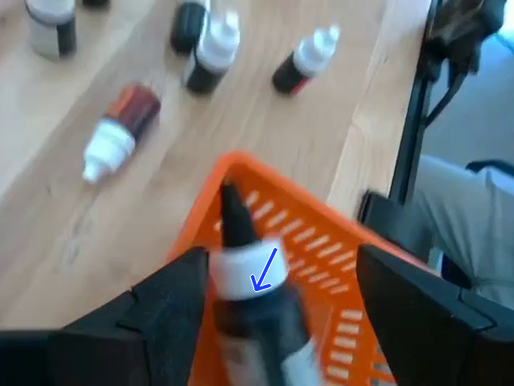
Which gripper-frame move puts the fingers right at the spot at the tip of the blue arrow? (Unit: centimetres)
Left: 0.7cm, down: 1.4cm, forward: 0.3cm.
